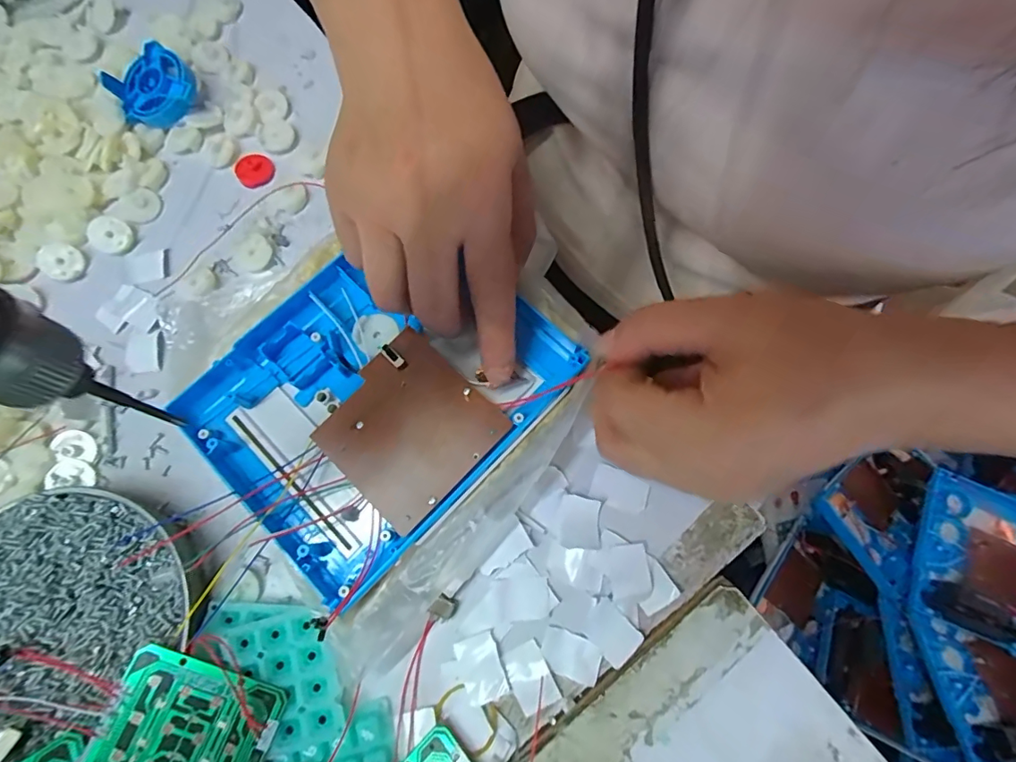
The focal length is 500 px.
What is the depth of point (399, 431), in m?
0.238
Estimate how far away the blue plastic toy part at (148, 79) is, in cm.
32.9
